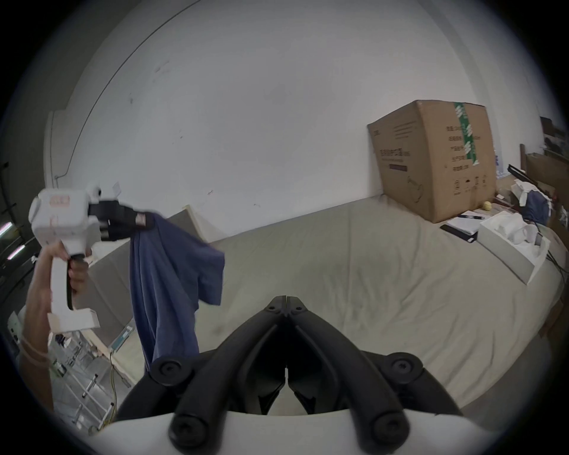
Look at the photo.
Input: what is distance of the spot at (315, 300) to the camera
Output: about 43.2 centimeters
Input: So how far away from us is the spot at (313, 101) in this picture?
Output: about 90.9 centimeters
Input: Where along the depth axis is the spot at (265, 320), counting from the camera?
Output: about 7.9 centimeters
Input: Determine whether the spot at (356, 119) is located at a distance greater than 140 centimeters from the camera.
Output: no
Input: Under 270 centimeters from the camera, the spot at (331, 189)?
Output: yes
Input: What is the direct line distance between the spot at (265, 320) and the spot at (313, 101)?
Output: about 123.1 centimeters
